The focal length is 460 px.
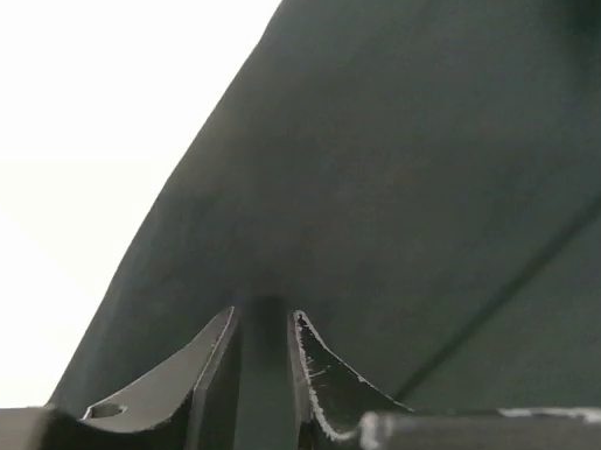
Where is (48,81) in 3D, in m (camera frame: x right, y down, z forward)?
(-0.088, -0.050, 0.158)

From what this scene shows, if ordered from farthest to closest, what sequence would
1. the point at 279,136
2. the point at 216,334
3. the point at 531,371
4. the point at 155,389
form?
the point at 531,371 → the point at 279,136 → the point at 216,334 → the point at 155,389

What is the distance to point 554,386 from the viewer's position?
19.8 centimetres

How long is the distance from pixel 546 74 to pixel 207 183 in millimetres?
122

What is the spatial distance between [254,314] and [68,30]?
4.62 inches

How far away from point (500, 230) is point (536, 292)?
0.034 m

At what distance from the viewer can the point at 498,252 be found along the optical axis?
17.7 cm

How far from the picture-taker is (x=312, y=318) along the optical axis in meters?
0.167

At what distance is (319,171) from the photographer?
15.3 centimetres

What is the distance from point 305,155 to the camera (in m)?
0.151

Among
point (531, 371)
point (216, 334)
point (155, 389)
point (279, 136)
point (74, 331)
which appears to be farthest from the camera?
point (531, 371)

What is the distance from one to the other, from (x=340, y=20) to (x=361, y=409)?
116 mm

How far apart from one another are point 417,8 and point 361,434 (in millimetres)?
140

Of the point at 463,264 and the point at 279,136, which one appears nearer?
the point at 279,136

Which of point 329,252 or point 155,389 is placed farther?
point 329,252

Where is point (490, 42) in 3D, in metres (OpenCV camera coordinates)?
(0.062, -0.060, 0.152)

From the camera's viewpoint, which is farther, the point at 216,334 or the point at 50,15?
the point at 50,15

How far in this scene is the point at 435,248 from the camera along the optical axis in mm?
169

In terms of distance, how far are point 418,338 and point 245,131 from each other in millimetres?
104

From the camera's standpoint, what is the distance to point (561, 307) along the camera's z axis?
189 millimetres

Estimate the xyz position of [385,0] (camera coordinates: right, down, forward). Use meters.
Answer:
(0.026, -0.069, 0.142)

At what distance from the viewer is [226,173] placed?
0.488 ft

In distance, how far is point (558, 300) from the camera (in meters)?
0.188
